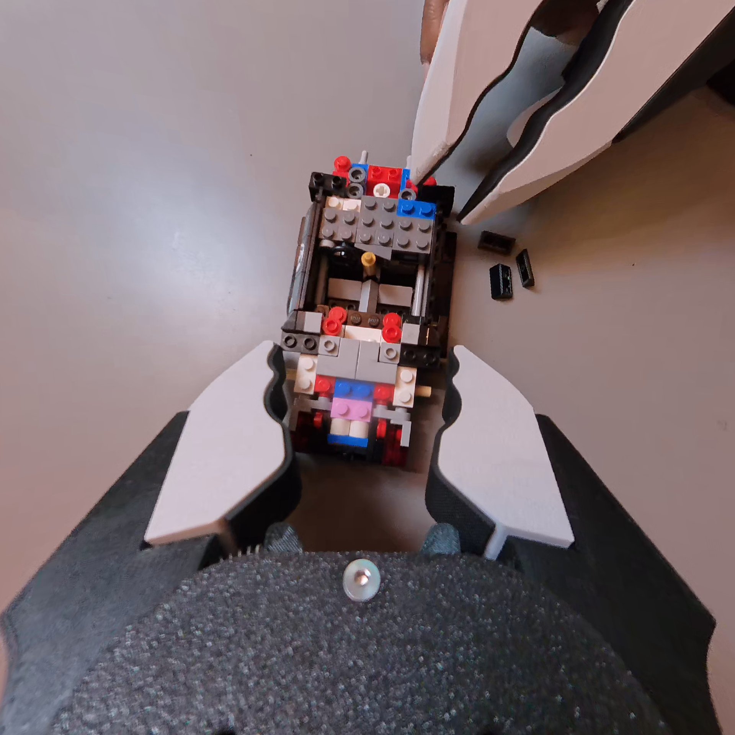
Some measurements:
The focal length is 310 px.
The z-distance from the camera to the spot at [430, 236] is 128mm.
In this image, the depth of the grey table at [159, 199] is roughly 161mm.
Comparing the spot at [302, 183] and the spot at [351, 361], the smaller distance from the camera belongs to the spot at [351, 361].
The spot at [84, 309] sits 152mm from the camera.
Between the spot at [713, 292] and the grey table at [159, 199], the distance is 282mm.
